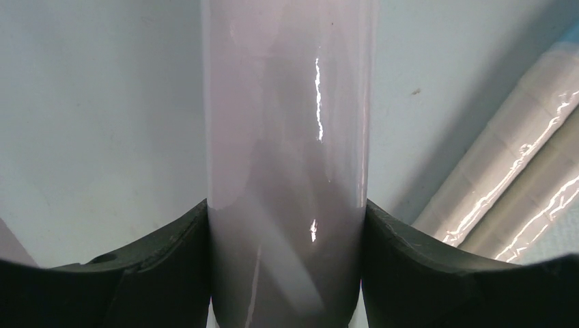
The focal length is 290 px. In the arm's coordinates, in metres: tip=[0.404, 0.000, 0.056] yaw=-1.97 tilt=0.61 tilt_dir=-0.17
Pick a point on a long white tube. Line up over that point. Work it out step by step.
Long white tube: at (541, 102)
Spot straight below the gripper: (287, 200)
Error right in the picture ≈ 0.120 m
Error up in the picture ≈ 0.048 m
Picture right, in the arm's axes = (cos(yaw), sin(yaw)) = (cos(-1.97), sin(-1.97)) = (-0.389, -0.921)
Picture up, in the arm's axes = (-sin(yaw), cos(yaw)) = (0.921, -0.389)
Move = error right × picture right + error up × picture up = 0.120 × (-0.389, -0.921) + 0.048 × (0.921, -0.389) = (-0.002, -0.129) m
Goal = tip + move = (0.404, 0.000) + (-0.002, -0.129) = (0.402, -0.129) m
Distance to move = √((-0.002)² + (-0.129)²) = 0.129 m
Lined up before the move (within 0.02 m)? 0.129 ≥ 0.02, so no
